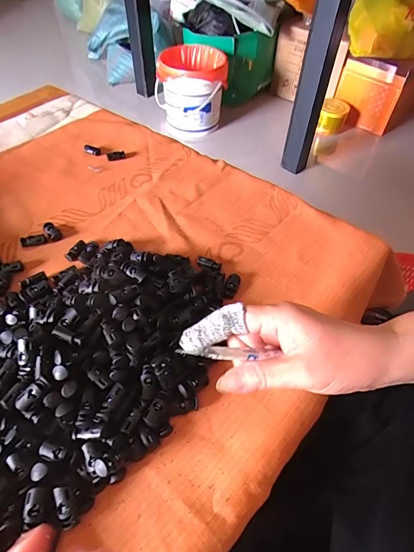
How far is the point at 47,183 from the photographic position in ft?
1.569

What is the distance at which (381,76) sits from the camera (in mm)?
1433

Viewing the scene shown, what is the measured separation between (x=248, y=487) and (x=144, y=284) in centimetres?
19.3

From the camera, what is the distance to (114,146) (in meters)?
0.542

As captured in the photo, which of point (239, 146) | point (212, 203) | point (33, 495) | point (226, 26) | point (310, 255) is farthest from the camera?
point (239, 146)

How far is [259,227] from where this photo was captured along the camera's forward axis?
0.434 metres

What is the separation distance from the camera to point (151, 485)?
256mm

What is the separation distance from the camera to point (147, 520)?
0.242 m

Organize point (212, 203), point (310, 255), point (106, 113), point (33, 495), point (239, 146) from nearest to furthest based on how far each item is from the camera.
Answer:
1. point (33, 495)
2. point (310, 255)
3. point (212, 203)
4. point (106, 113)
5. point (239, 146)

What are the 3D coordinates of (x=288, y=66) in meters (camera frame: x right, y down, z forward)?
(0.365, -0.943, 1.571)

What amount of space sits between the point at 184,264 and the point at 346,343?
0.201m

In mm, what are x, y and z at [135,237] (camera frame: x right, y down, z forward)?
(-86, -46, 417)

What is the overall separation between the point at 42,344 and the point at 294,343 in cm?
19.3

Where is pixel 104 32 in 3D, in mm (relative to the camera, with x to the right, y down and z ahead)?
(-485, -1152, 1654)

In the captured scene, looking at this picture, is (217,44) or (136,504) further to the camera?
(217,44)

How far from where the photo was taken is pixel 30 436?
0.256 metres

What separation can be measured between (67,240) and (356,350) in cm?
33.0

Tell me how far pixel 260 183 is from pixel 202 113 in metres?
1.038

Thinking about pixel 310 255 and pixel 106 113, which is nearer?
pixel 310 255

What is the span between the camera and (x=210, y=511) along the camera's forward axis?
24.5 centimetres

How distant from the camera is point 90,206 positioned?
451 millimetres

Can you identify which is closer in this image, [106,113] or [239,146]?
[106,113]

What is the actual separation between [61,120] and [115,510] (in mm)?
563
